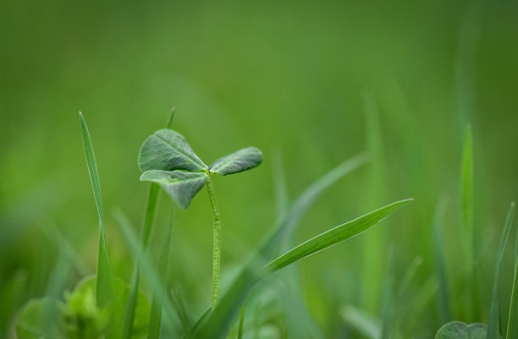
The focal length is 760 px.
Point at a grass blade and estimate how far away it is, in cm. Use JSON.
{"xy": [468, 226], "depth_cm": 26.6}
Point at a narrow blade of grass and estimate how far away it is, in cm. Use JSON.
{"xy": [372, 203], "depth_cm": 33.0}
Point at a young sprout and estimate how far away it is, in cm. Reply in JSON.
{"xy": [191, 177], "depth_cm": 20.4}
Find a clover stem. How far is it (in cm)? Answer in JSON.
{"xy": [215, 243], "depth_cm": 20.6}
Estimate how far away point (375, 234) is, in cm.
31.6
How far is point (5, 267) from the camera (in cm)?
33.1
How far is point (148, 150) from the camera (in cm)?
21.3
